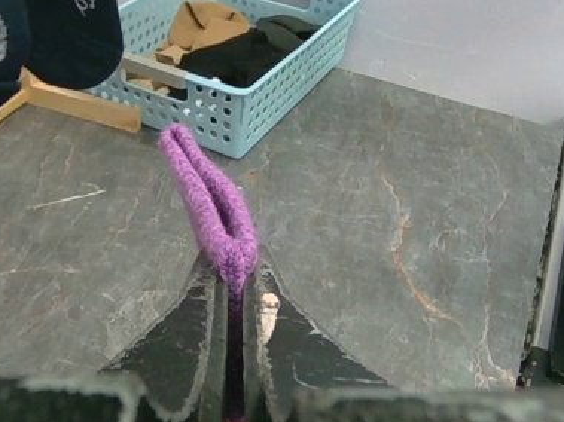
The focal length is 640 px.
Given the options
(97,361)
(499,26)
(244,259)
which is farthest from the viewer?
(499,26)

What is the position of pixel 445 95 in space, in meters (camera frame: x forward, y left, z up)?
(0.802, -0.201, 0.143)

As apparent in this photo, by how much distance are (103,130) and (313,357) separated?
0.600m

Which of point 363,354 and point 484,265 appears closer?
point 363,354

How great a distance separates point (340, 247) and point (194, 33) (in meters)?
0.381

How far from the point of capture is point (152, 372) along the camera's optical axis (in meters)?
0.079

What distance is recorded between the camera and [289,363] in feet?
0.271

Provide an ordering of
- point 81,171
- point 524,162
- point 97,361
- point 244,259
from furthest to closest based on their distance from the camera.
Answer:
point 524,162, point 81,171, point 97,361, point 244,259

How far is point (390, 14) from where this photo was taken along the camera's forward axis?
0.779 metres

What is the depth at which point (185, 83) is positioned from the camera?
58.6 centimetres

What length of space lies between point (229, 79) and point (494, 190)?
0.290 metres

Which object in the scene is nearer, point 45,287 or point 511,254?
point 45,287

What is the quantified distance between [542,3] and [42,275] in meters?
0.587

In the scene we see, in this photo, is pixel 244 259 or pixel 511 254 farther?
pixel 511 254

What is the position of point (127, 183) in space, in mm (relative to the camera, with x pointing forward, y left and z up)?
(585, 143, 25)

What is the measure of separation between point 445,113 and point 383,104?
71 millimetres

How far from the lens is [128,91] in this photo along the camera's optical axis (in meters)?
0.637

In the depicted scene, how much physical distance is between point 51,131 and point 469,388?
45.4 cm

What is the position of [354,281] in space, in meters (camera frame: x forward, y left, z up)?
(0.519, -0.057, -0.056)

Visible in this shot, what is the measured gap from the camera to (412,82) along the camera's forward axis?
0.802 m

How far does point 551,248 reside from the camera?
570 mm

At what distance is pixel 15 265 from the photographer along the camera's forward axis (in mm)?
495

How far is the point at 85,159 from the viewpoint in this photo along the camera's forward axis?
605mm
